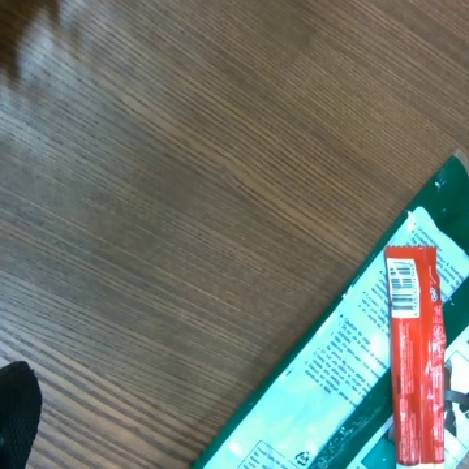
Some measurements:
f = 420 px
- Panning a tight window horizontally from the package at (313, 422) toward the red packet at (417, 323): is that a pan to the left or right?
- right
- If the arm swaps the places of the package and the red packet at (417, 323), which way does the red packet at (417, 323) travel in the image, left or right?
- left
